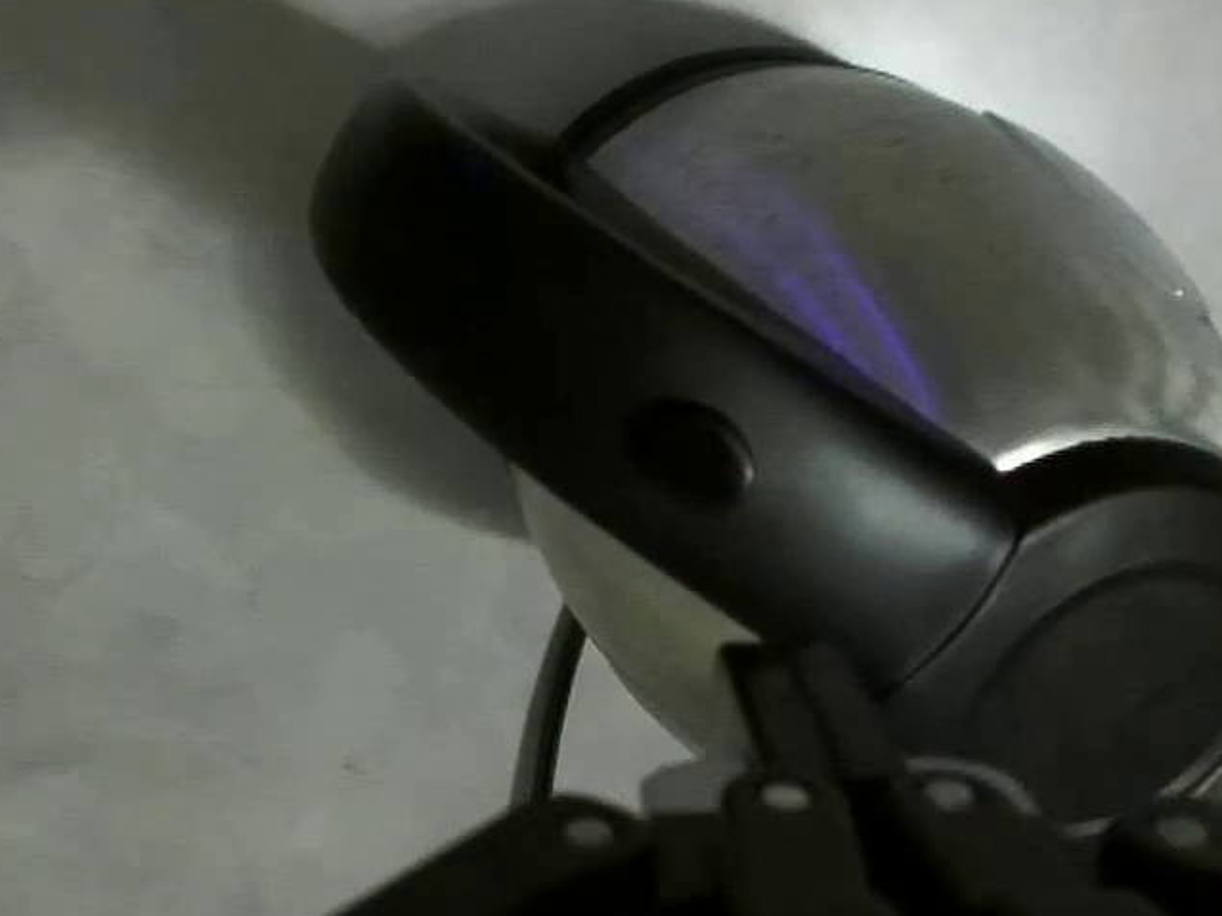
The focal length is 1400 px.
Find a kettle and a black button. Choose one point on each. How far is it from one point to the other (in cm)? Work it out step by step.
Kettle: at (796, 425), depth ≈ 20.3 cm
Black button: at (685, 444), depth ≈ 20.5 cm
Offset across the image ≈ 1.6 cm
Depth offset = 20.5 − 20.3 = 0.2 cm
Total distance = √(offset across the image² + depth offset²) = √(1.6² + 0.2²) = 1.6 cm
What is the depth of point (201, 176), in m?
0.393
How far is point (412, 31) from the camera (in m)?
0.381
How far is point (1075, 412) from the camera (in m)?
0.224
